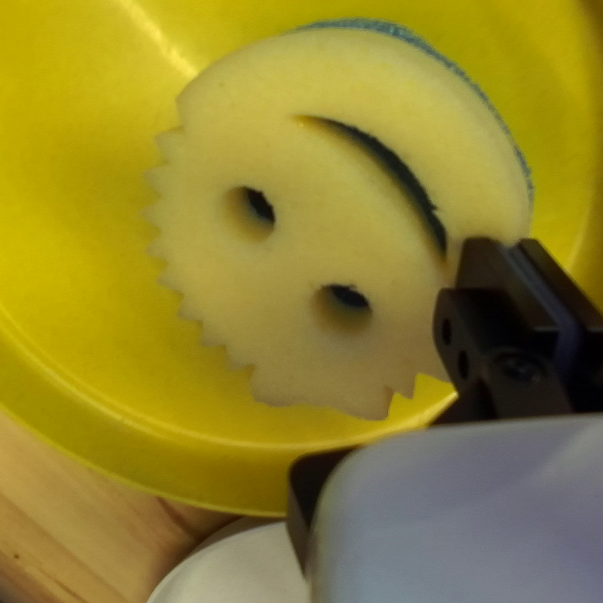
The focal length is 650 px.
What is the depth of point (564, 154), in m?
0.185
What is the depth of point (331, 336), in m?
0.175
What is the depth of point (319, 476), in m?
0.098
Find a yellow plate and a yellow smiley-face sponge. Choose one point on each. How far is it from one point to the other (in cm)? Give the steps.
Yellow plate: at (23, 176), depth ≈ 22.6 cm
Yellow smiley-face sponge: at (314, 221), depth ≈ 15.9 cm
Gap across the image ≈ 9.7 cm
Depth gap = 22.6 − 15.9 = 6.7 cm
Straight-line distance = √(gap across the image² + depth gap²) = √(9.7² + 6.7²) = 11.8 cm
